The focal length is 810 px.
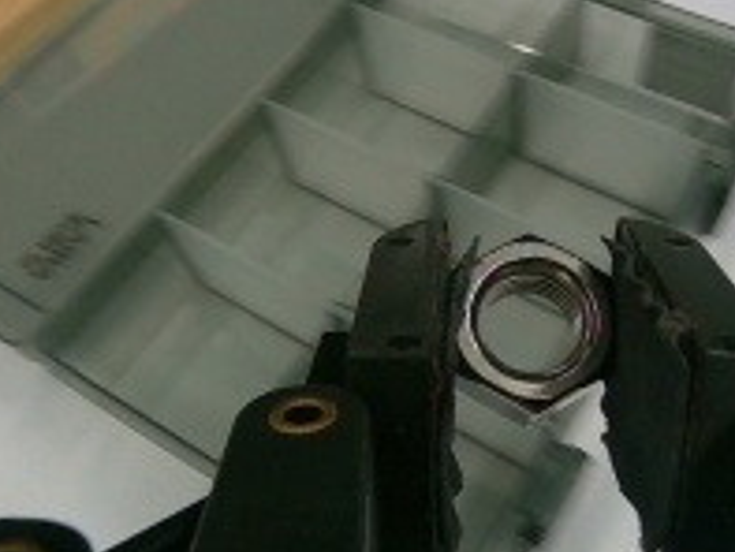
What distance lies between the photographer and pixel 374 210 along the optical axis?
0.876ft

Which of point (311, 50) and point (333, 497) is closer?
point (333, 497)

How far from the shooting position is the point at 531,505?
19.0 centimetres

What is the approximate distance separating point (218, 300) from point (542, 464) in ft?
0.40

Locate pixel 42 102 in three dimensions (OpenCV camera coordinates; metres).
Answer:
(-0.122, -0.066, 0.320)

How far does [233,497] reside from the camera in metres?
0.06

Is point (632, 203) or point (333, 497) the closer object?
point (333, 497)

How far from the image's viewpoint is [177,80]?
31.5cm

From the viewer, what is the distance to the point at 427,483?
0.08 m

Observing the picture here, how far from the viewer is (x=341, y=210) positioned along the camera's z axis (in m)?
0.28

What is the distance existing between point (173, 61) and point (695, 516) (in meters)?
0.29

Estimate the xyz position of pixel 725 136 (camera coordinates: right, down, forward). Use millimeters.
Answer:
(105, -41, 227)

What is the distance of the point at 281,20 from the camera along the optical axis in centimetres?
32.3

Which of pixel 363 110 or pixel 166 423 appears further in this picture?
pixel 363 110

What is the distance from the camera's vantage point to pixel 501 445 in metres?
0.22

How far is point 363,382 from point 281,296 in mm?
155

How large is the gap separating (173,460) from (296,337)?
50 mm
